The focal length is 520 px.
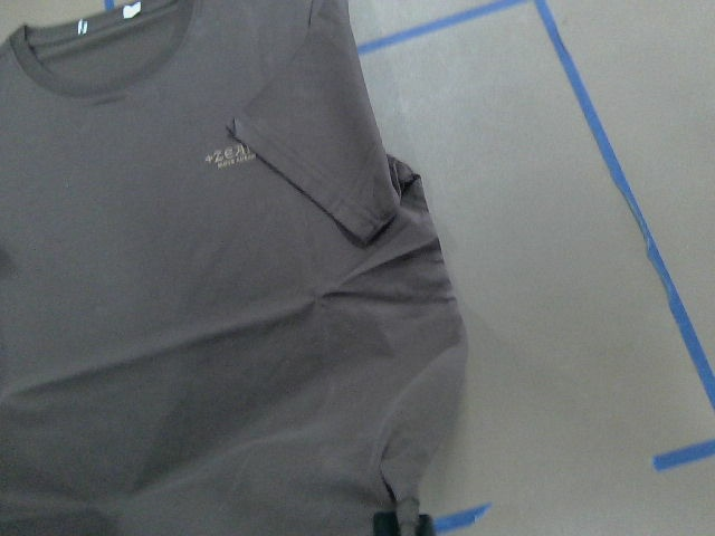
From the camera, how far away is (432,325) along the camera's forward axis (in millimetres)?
409

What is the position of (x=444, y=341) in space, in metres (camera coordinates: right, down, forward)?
(0.067, 0.059, 0.404)

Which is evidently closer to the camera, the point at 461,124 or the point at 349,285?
the point at 349,285

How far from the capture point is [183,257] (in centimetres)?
44.7

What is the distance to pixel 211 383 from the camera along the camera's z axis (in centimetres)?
41.6

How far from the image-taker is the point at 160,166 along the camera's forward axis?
0.474 m

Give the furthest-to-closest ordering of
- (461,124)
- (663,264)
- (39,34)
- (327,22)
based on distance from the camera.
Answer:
(39,34)
(327,22)
(461,124)
(663,264)

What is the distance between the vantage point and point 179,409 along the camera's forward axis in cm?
41.3

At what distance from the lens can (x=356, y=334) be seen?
0.413 metres

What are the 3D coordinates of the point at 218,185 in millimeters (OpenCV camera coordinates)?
(-126, -72, 462)

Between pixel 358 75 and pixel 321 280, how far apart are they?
0.642 feet

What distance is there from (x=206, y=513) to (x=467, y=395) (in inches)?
8.46

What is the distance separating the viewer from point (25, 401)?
1.405 feet

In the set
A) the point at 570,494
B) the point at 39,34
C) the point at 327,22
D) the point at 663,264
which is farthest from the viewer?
the point at 39,34

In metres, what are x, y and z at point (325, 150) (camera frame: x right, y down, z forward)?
(-0.030, -0.103, 0.459)

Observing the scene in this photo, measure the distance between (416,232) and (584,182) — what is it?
0.144 m

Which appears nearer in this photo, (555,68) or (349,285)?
(349,285)

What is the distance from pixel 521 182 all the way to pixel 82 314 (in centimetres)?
39.0

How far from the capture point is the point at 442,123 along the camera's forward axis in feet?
1.490

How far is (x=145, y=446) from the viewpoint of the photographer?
0.408m

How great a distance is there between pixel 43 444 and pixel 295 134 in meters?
0.334

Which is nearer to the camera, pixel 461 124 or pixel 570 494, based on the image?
pixel 570 494

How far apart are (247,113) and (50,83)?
0.693 ft
